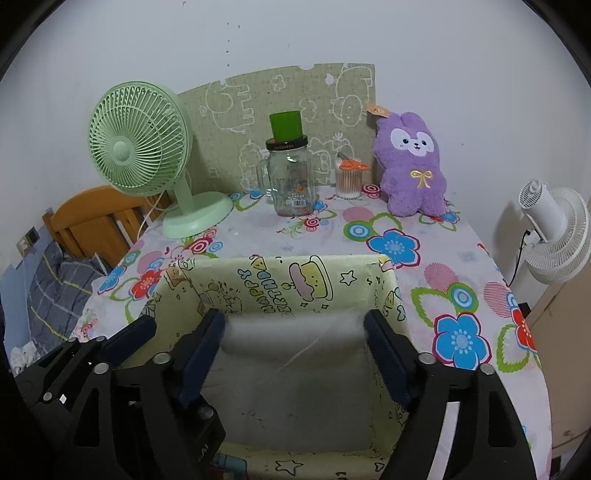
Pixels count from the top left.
**How far back from pixel (303, 391) is pixel (371, 162) along the optical axis?
A) 21.8 inches
B) 11.6 inches**
B

**Depth of pixel (318, 240) from the viewer?
A) 14.1 inches
B) 7.2 inches
C) 1.9 inches
D) 3.7 inches**
A

**How far would I have to move to get from pixel (318, 240) to pixel (371, 162) in a straight line?
A) 1.0 inches
B) 2.2 inches
C) 4.7 inches
D) 10.2 inches**
D

